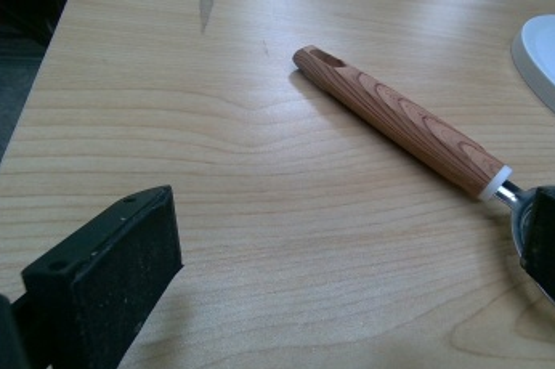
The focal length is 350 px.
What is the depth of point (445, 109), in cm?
19.9
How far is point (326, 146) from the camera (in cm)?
16.1
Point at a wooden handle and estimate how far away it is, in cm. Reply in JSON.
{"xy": [419, 132], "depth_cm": 15.6}
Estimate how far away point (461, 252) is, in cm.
13.9
